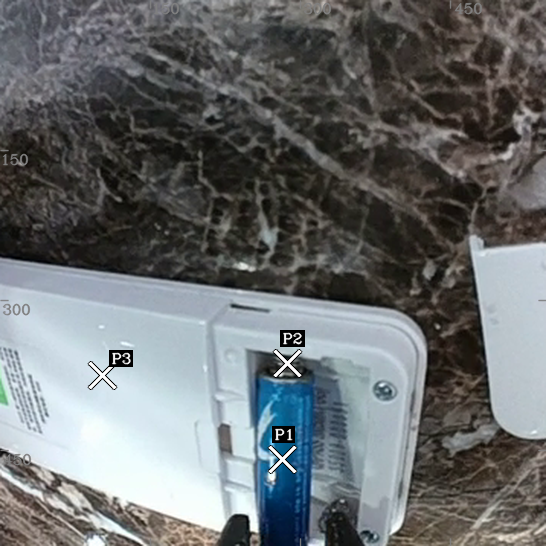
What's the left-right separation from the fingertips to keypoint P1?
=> left: 0.1 cm
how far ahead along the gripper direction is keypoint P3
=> 1.8 cm
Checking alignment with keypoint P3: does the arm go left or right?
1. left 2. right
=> 1
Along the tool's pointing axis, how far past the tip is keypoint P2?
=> 1.1 cm
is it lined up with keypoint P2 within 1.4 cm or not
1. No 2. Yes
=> 1
